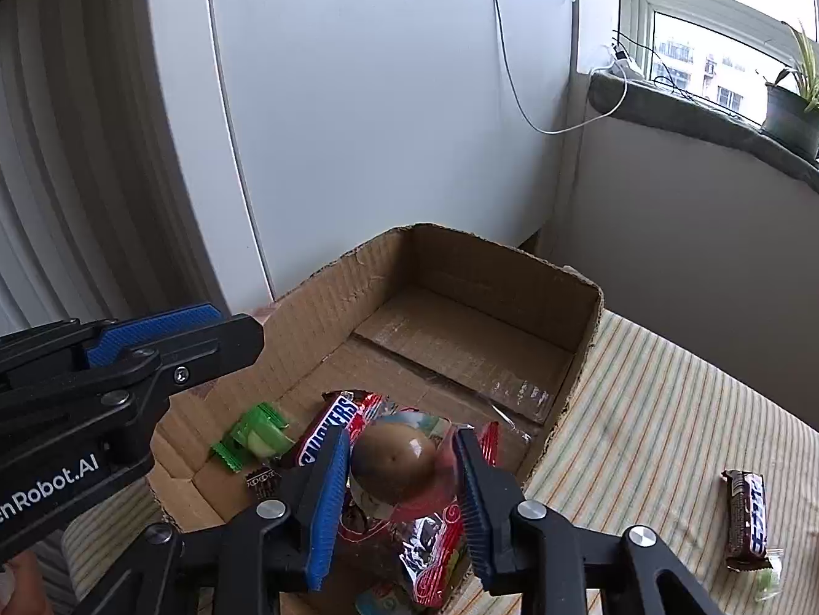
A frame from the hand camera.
the brown egg-shaped snack aperture needed ... 2.4 centimetres
the cardboard box depth ... 28.7 centimetres
the brown egg-shaped snack camera depth ... 9.9 centimetres
